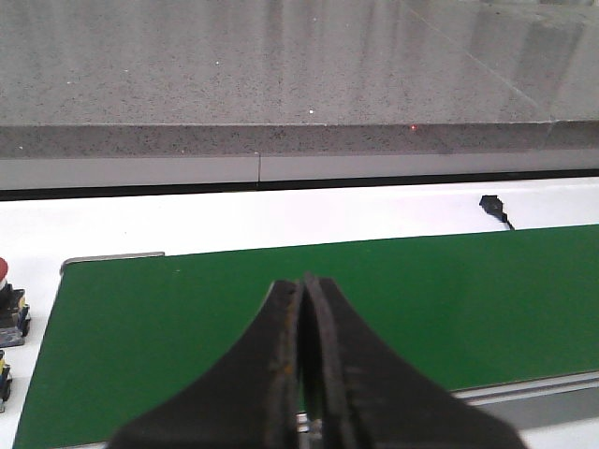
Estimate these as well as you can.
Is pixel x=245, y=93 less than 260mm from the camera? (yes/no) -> No
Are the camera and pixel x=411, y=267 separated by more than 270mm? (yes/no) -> Yes
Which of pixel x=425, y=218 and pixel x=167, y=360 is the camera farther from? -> pixel x=425, y=218
